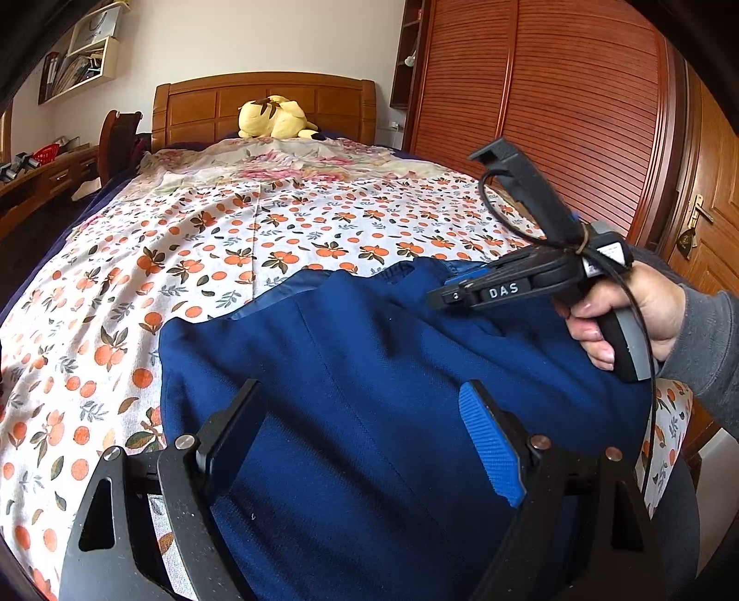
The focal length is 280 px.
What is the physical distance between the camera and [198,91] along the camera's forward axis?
41.44 inches

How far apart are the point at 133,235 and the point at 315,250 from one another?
351 millimetres

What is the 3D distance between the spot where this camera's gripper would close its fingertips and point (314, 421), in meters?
0.049

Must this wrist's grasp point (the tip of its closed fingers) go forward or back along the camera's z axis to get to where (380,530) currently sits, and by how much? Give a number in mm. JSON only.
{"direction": "back", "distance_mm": 26}

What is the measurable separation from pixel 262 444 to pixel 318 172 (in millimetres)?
832

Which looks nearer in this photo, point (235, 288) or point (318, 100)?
point (235, 288)

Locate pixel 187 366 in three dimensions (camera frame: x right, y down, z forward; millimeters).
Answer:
(-120, 39, 166)

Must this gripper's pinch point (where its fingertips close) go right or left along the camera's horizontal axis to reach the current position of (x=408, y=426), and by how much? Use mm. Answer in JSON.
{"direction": "right", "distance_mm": 27}

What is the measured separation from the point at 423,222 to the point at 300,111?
1.156m

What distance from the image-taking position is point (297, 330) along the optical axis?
0.224m

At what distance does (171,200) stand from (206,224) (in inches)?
9.40

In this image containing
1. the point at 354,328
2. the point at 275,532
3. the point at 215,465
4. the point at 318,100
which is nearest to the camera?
the point at 215,465

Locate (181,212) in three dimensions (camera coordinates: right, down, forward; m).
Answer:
(-0.375, -0.201, 0.477)

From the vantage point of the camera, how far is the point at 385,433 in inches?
6.11

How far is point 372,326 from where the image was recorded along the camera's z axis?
8.66 inches

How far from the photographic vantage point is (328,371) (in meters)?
0.192

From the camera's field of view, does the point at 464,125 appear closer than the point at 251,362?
No

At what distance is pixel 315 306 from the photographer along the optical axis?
9.52 inches

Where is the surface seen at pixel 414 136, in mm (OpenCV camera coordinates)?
(305, -1034, 1454)

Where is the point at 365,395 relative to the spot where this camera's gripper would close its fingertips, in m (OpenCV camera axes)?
(0.002, 0.020, 0.047)

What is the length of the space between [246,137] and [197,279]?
128.3cm

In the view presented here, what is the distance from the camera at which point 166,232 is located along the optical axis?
347 mm

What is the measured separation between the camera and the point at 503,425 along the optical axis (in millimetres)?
76

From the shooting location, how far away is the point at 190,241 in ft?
1.223

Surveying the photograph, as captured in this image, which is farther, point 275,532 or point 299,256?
point 299,256

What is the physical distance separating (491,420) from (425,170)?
957 mm

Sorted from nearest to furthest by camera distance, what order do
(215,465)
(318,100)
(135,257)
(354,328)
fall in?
(215,465), (354,328), (135,257), (318,100)
